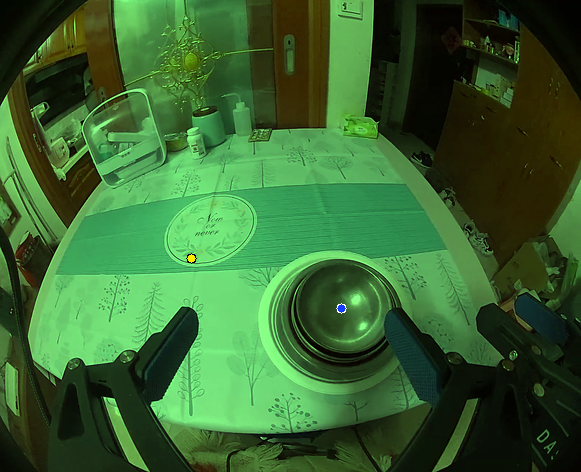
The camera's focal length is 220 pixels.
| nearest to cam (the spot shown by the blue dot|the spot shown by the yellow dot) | spot shown by the blue dot |
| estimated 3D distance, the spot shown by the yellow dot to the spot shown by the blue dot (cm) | 29.0 |
